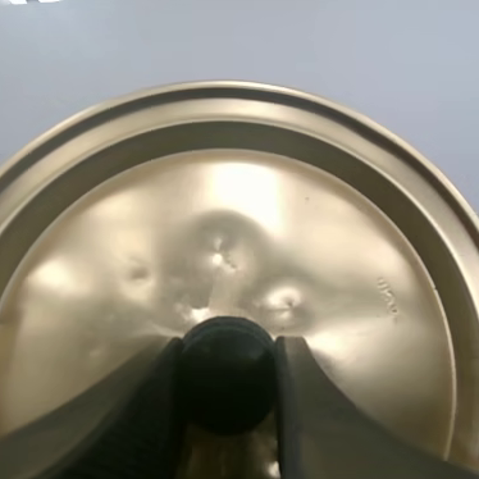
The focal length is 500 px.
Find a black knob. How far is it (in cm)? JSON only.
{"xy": [227, 360], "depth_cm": 11.9}
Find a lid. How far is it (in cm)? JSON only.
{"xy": [176, 206], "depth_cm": 14.9}
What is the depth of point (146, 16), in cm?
40.6
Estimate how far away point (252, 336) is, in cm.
12.5
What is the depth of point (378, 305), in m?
0.14
